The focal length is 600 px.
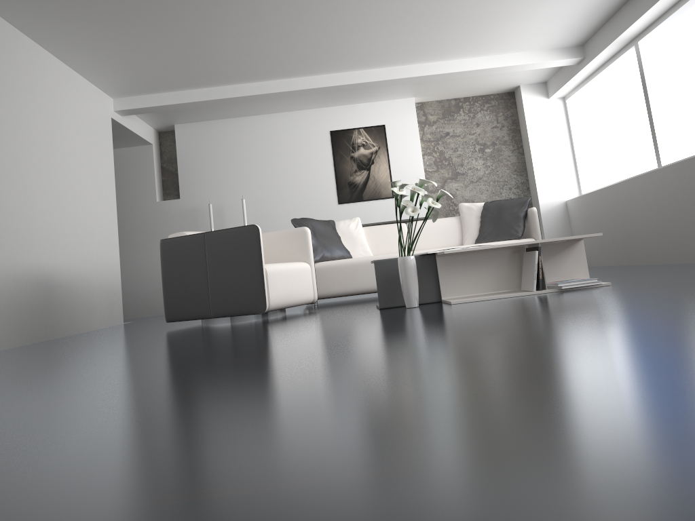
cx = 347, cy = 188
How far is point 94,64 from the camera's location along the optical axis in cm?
572

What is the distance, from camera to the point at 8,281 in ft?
14.1

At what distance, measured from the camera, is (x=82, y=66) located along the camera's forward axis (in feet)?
18.9

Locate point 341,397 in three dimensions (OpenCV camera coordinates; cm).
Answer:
(-1, 42, 121)

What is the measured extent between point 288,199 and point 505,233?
324cm

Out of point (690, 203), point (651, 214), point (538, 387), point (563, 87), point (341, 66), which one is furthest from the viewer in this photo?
point (563, 87)

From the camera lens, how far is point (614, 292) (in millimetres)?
3051

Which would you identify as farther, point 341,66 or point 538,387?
point 341,66

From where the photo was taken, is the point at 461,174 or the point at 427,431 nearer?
the point at 427,431

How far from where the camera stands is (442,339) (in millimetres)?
1946

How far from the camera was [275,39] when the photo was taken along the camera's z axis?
18.4 ft

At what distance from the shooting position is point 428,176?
8.22 meters

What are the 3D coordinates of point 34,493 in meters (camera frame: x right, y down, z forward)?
(-0.42, 0.41, 0.81)

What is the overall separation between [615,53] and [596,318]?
5.25 m

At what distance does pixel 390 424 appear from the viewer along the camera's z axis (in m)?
0.96

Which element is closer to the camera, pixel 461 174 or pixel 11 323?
pixel 11 323

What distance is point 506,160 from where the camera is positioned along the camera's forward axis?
8243mm

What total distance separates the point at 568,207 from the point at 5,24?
6.57 meters

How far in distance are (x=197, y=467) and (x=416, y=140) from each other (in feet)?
24.0

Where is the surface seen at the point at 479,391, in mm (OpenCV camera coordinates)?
(248, 380, 1122)

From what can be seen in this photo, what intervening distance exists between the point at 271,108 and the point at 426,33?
268cm

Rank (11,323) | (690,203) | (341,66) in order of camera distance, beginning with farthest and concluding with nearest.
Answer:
(341,66) → (690,203) → (11,323)

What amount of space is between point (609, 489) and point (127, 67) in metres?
6.01
